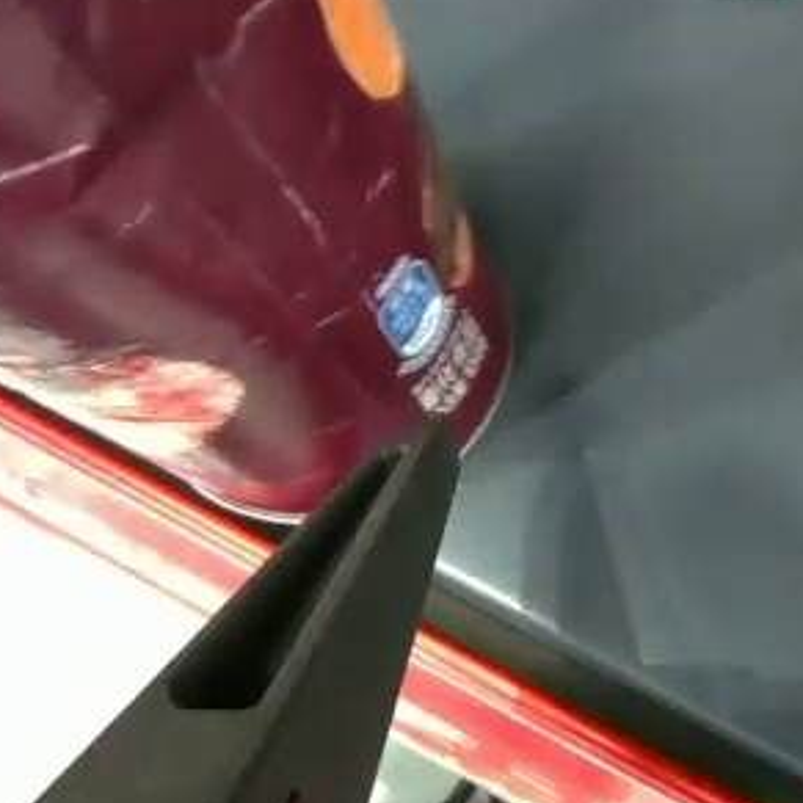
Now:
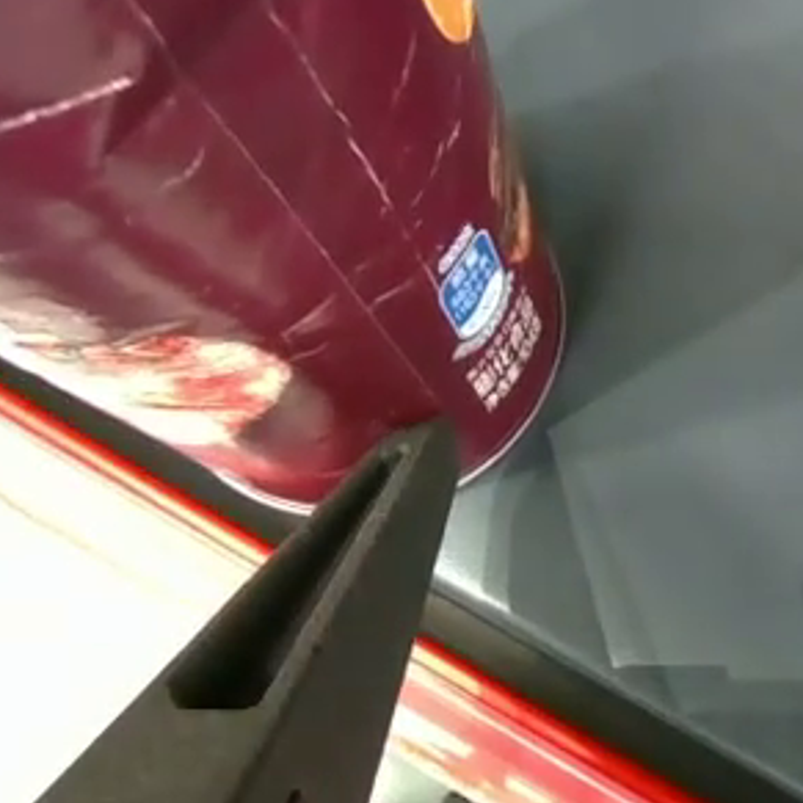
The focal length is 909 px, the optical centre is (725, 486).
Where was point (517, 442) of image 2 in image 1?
[475, 448]
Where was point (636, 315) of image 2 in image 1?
[589, 327]
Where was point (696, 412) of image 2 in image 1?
[648, 412]
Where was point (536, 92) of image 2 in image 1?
[490, 127]
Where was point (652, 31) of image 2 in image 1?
[595, 65]
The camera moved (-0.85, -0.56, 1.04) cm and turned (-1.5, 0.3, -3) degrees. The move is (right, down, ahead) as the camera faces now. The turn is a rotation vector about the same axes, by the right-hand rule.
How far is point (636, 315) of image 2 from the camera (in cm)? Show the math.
Match in image 1: (589, 327)
Lens distortion: small
Without the rotation = (589, 327) rotated by (1.5, -0.3, 3) degrees = (593, 295)
Parallax in x = 593 - 636 = -43 px
Pixels from centre = 593 - 725 = -132 px
Depth = (focal length * move right - pixels from centre * move ahead) / parallax = (909 * (-0.85) - (-132) * 1.04) / (-43) = (-772.65 - (-137.28)) / (-43) = -635.37 / (-43) = 14.8 cm
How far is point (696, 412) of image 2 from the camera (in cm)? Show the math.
Match in image 1: (648, 412)
Lens distortion: small
Without the rotation = (648, 412) rotated by (1.5, -0.3, 3) degrees = (648, 384)
Parallax in x = 648 - 696 = -48 px
Pixels from centre = 648 - 725 = -77 px
Depth = (focal length * move right - pixels from centre * move ahead) / parallax = (909 * (-0.85) - (-77) * 1.04) / (-48) = (-772.65 - (-80.08)) / (-48) = -692.57 / (-48) = 14.4 cm
